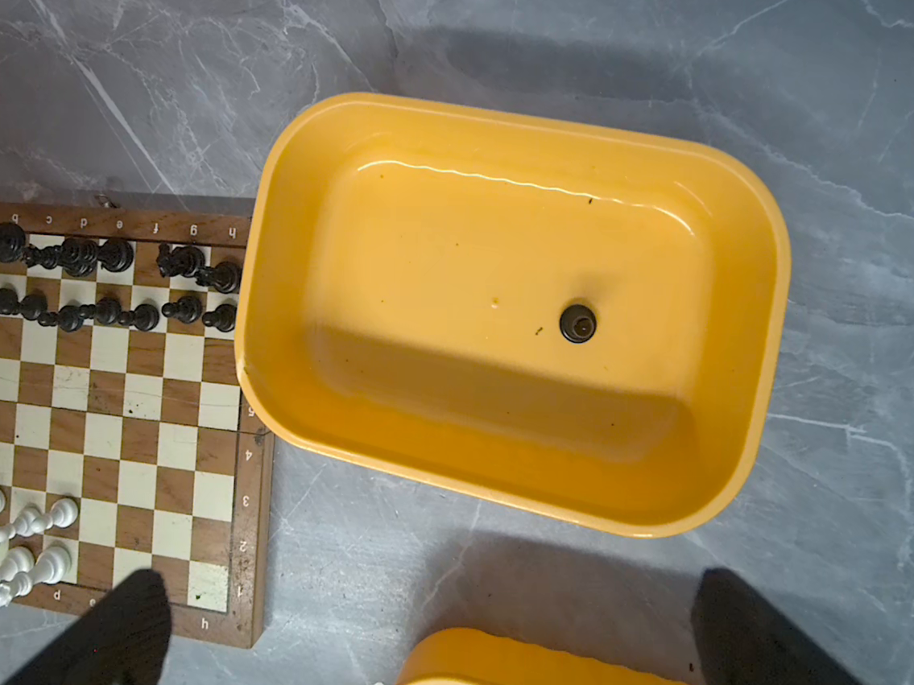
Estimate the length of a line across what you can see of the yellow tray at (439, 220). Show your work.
Physical size ≈ 24.3 cm
Edge pixels: (247, 257), (774, 362)
Size in pixels = √((774 − 247)² + (362 − 257)²) = 537 px
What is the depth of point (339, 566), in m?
0.328
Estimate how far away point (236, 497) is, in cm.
32.3
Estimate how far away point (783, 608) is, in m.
0.287
